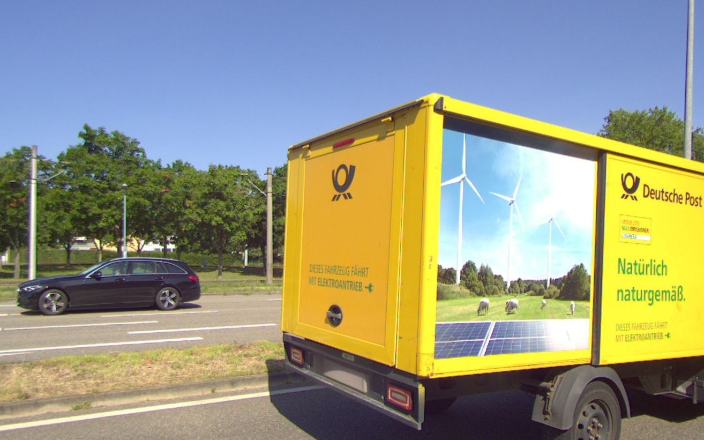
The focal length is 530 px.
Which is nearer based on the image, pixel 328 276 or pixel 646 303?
pixel 328 276

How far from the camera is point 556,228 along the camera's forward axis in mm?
3429

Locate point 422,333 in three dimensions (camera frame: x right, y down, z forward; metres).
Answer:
(0.38, 0.59, 2.85)

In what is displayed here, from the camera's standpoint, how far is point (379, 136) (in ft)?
8.98

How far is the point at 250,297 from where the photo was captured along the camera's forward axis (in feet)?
7.45

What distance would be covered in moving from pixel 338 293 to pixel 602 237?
6.95ft

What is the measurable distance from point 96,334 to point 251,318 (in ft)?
25.6

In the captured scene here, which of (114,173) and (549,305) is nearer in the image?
(549,305)

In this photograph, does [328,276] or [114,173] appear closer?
[328,276]

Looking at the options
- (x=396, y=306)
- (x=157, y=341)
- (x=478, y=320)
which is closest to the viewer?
(x=396, y=306)

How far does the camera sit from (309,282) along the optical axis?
248cm

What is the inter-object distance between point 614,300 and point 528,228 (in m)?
0.98

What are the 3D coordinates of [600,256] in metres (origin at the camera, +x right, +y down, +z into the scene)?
(1.70, 0.24, 3.69)

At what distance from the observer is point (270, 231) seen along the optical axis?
2.40 m

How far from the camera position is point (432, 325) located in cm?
289

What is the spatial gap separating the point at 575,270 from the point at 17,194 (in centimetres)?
4574

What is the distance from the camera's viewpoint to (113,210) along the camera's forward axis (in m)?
34.7

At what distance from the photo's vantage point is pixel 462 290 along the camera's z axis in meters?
3.05

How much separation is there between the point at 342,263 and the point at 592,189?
2.01 meters

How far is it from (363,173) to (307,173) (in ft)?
1.03

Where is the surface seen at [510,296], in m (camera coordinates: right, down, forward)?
(0.95, 0.44, 3.18)

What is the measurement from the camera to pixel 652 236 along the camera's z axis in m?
4.03

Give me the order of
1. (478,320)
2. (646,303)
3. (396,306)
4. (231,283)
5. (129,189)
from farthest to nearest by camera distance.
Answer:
(129,189) > (646,303) > (478,320) > (396,306) > (231,283)
